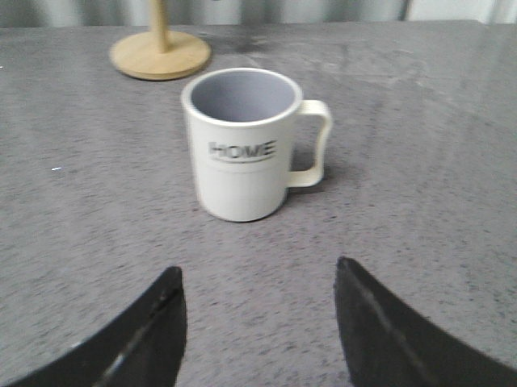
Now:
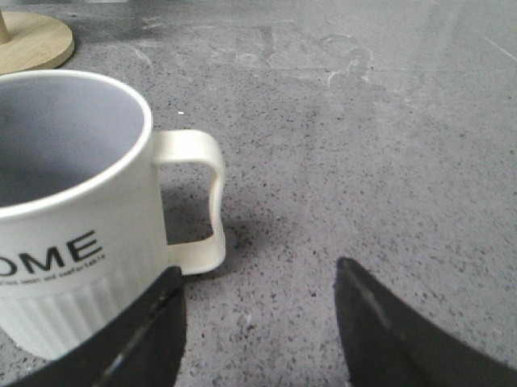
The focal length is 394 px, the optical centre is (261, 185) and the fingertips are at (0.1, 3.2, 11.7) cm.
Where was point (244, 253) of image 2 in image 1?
[328, 182]
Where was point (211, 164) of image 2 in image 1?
[325, 118]
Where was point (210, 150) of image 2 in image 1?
[327, 111]
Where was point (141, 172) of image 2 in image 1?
[291, 121]
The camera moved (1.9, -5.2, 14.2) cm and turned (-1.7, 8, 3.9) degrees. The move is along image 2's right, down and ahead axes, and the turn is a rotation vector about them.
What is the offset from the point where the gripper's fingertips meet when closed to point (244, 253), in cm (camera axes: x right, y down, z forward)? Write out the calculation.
In image 1: (328, 182)
Lens distortion: small
With the camera's turn undone = (328, 182) rotated by (1.7, -8, -3.9) degrees = (272, 168)
Disparity in y = 168 - 253 = -85 px
Pixels from centre = 168 - 185 = -17 px
Depth = (focal length * move down - pixels from centre * move ahead) / disparity = (394 * (-5.2) - (-17) * 14.2) / (-85) = (-2048.8 - (-241.4)) / (-85) = -1807.4 / (-85) = 21.3 cm
Right of the camera = (x - centre x) * depth / focal length = (244 - 261) * 21.3 / 394 = -0.9 cm
Down from the camera = (y - centre y) * depth / focal length = (253 - 185) * 21.3 / 394 = 3.7 cm
From the fingertips = (right, down, depth) - fingertips = (-0.9, 3.7, 21.3) - (0.1, 3.2, 11.7) = (-1.0, 0.5, 9.6) cm
Is that point where the fingertips would close? no
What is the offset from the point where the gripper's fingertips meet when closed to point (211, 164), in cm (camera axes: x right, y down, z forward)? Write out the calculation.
In image 1: (325, 118)
Lens distortion: small
With the camera's turn undone = (325, 118) rotated by (1.7, -8, -3.9) degrees = (265, 104)
Disparity in y = 104 - 164 = -60 px
Pixels from centre = 104 - 185 = -81 px
Depth = (focal length * move down - pixels from centre * move ahead) / disparity = (394 * (-5.2) - (-81) * 14.2) / (-60) = (-2048.8 - (-1150.2)) / (-60) = -898.6 / (-60) = 15.0 cm
Right of the camera = (x - centre x) * depth / focal length = (211 - 261) * 15.0 / 394 = -1.9 cm
Down from the camera = (y - centre y) * depth / focal length = (164 - 185) * 15.0 / 394 = -0.8 cm
From the fingertips = (right, down, depth) - fingertips = (-1.9, -0.8, 15.0) - (0.1, 3.2, 11.7) = (-2.0, -4.0, 3.3) cm
Is that point where the fingertips would close? no
